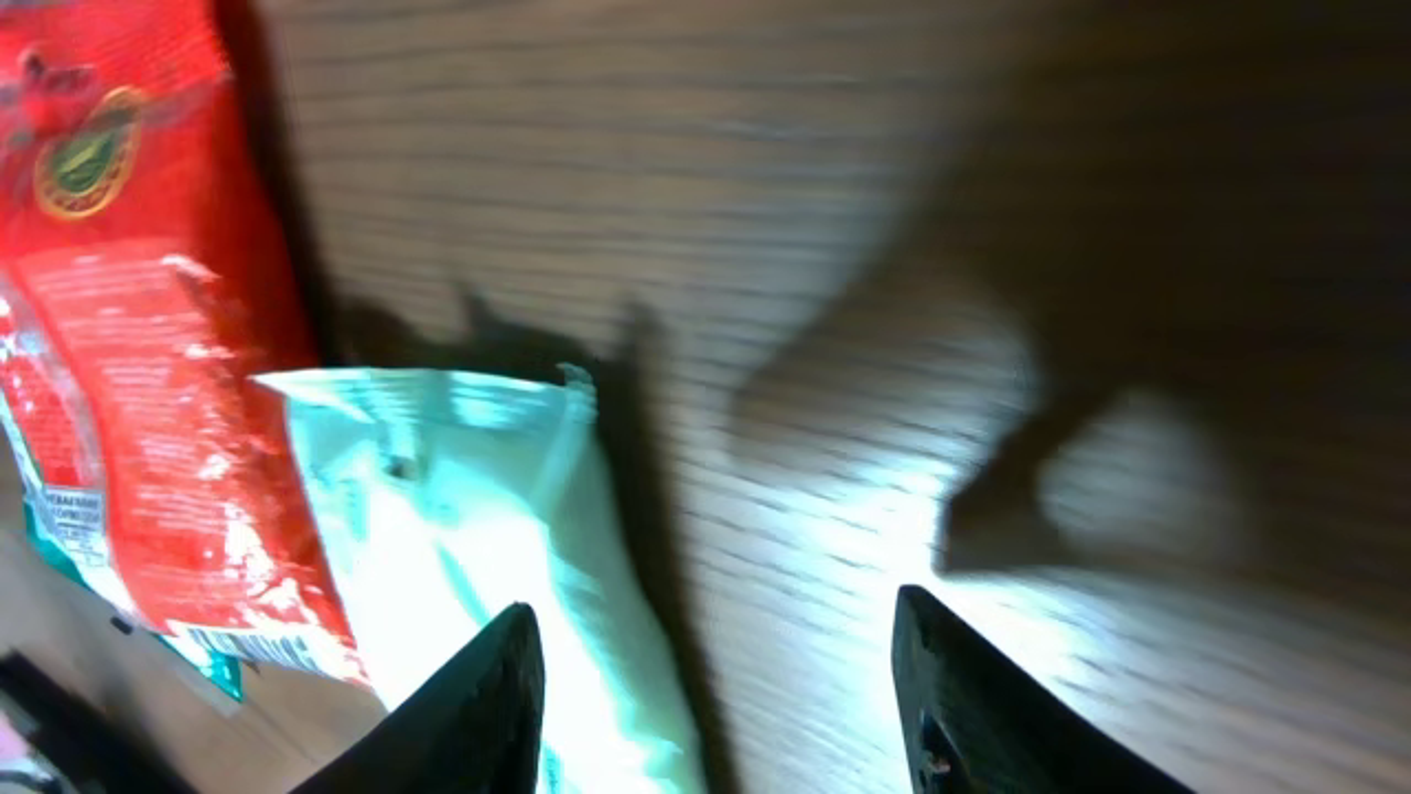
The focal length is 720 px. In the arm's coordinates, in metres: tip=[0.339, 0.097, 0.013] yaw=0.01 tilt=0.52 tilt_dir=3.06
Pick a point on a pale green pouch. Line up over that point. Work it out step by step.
Pale green pouch: pixel (453, 473)
Spot straight below the gripper: (779, 556)
Offset right in the picture ≈ -0.050 m
Offset up in the picture ≈ 0.012 m
Picture right, in the arm's axes = (cos(yaw), sin(yaw)) = (cos(0.01), sin(0.01)) = (1.000, 0.010)
Picture up, in the arm's axes = (-sin(yaw), cos(yaw)) = (-0.010, 1.000)
Move = offset right * picture right + offset up * picture up = -0.050 * (1.000, 0.010) + 0.012 * (-0.010, 1.000) = (-0.050, 0.011) m
New position = tip + move = (0.339, 0.097) + (-0.050, 0.011) = (0.289, 0.108) m
Length of the move = sqrt((-0.050)^2 + 0.011^2) = 0.051 m
Lined up to begin with (within 0.02 m)? 0.051 >= 0.02, so no
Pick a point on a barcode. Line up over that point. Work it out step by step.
Barcode: pixel (281, 651)
Spot straight below the gripper: (779, 556)
Offset right in the picture ≈ -0.112 m
Offset up in the picture ≈ -0.049 m
Picture right, in the arm's axes = (cos(yaw), sin(yaw)) = (cos(0.01), sin(0.01)) = (1.000, 0.010)
Picture up, in the arm's axes = (-sin(yaw), cos(yaw)) = (-0.010, 1.000)
Move = offset right * picture right + offset up * picture up = -0.112 * (1.000, 0.010) + (-0.049) * (-0.010, 1.000) = (-0.112, -0.050) m
New position = tip + move = (0.339, 0.097) + (-0.112, -0.050) = (0.227, 0.047) m
Length of the move = sqrt((-0.112)^2 + (-0.050)^2) = 0.123 m
Lined up to begin with (within 0.02 m)? 0.123 >= 0.02, so no
